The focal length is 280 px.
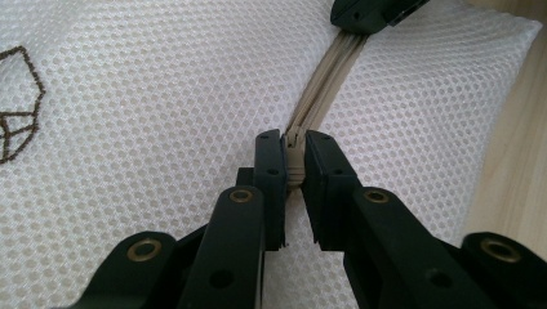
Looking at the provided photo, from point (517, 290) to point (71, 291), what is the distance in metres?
0.126

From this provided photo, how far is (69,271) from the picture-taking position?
0.324ft

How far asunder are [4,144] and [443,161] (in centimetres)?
18.1

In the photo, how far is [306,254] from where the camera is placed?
112 millimetres

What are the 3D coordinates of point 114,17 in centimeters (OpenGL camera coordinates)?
(-7.1, 6.1, -12.4)

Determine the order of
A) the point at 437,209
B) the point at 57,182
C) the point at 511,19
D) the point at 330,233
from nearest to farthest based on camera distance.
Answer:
the point at 330,233 < the point at 57,182 < the point at 437,209 < the point at 511,19

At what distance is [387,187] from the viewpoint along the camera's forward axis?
121 millimetres

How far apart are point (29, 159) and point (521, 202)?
21.5 centimetres

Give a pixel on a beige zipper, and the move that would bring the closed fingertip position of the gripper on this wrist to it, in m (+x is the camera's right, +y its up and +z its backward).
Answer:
(323, 90), offset (0.013, 0.032, -0.018)

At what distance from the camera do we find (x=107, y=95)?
0.115 m

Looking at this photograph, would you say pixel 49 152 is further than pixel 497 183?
No

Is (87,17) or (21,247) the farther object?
(87,17)

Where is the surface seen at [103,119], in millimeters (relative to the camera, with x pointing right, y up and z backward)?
(-68, 14, -112)

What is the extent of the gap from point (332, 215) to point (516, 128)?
0.132 metres

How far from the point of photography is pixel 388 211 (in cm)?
6.5

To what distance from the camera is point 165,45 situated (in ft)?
0.407

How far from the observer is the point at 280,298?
0.107 m

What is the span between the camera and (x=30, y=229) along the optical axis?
9.9 centimetres
